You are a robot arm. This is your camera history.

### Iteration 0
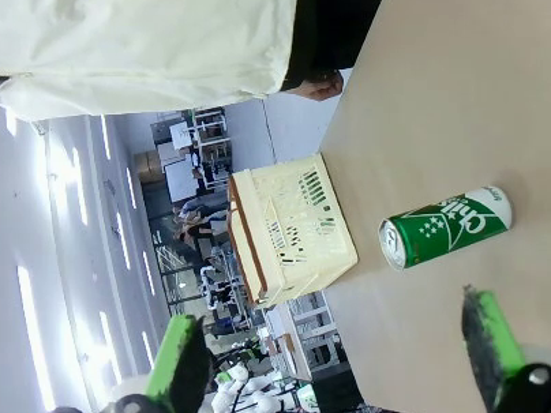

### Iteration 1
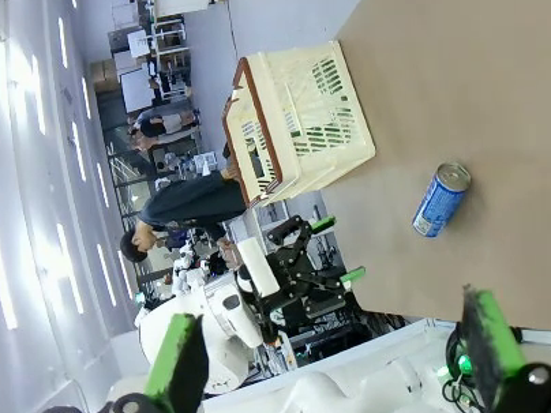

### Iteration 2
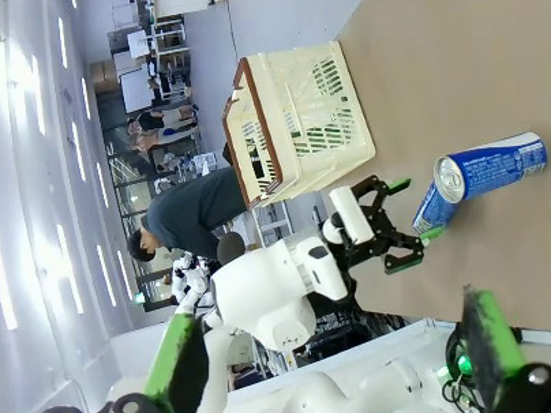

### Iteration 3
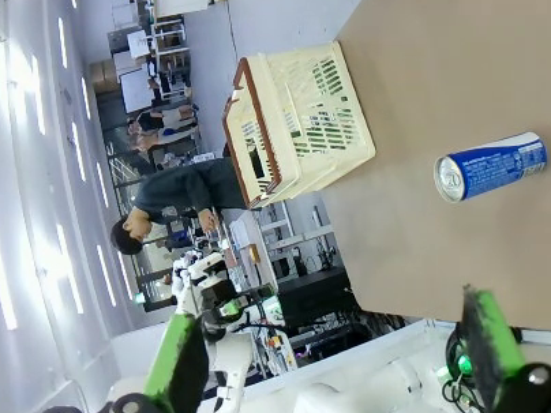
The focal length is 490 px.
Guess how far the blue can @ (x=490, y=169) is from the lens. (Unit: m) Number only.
0.51
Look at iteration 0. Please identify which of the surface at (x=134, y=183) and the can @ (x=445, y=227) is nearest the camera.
can @ (x=445, y=227)
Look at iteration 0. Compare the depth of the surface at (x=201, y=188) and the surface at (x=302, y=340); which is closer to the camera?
surface at (x=302, y=340)
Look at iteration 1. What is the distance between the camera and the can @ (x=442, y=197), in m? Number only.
0.68
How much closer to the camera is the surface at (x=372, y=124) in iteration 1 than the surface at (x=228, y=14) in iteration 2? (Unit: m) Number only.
4.13
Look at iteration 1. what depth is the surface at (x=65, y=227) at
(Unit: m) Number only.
5.04
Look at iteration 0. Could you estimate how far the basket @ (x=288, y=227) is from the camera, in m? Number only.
0.99
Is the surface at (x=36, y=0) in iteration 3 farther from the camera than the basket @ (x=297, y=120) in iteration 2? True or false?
true
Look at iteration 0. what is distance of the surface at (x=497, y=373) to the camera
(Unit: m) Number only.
0.10
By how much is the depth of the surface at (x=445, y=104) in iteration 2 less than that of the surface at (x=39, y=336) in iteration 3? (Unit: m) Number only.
2.89
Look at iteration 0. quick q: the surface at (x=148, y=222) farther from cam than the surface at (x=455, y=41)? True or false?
true
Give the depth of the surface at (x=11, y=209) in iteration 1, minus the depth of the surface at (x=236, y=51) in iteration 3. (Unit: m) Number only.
-1.36
